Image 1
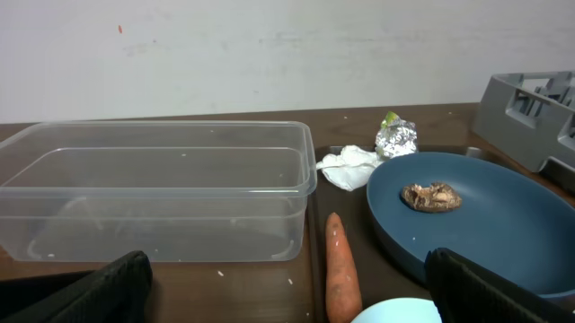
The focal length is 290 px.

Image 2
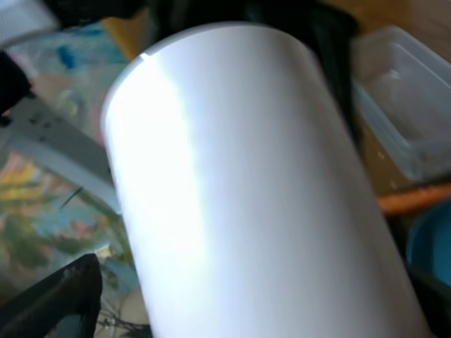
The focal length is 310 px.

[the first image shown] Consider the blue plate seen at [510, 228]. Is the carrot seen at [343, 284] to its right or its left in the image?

Left

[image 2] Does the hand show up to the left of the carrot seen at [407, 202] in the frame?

Yes

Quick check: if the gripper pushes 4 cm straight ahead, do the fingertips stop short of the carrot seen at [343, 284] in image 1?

Yes

